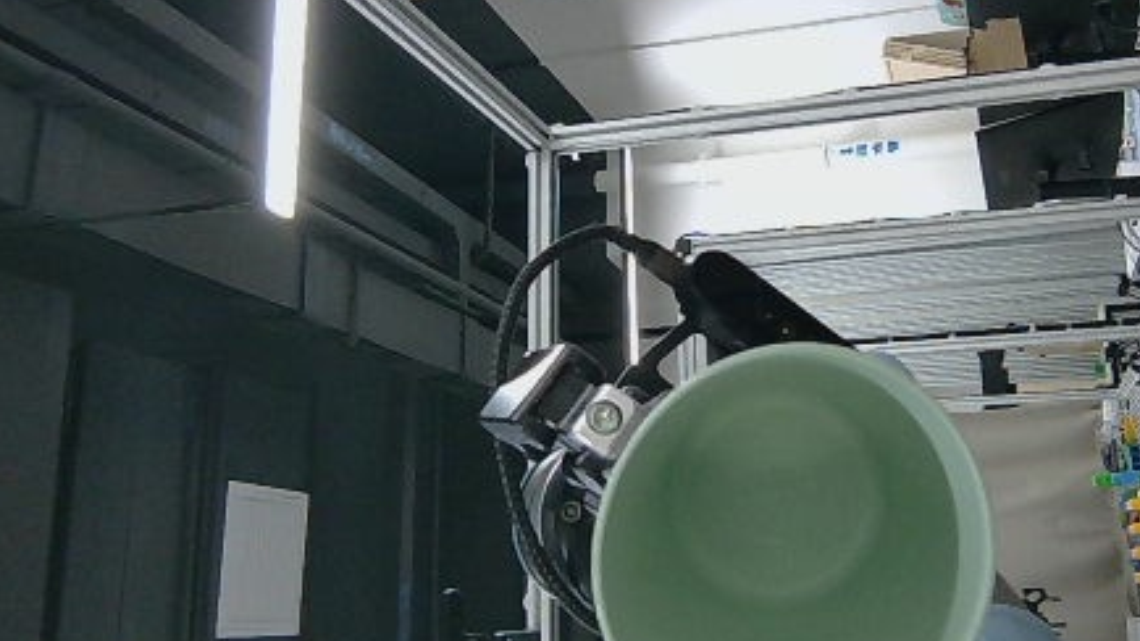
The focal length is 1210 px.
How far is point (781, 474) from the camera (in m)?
0.302
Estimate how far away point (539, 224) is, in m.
1.647
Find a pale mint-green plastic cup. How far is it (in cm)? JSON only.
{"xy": [791, 547], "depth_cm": 30.4}
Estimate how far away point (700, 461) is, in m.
0.300
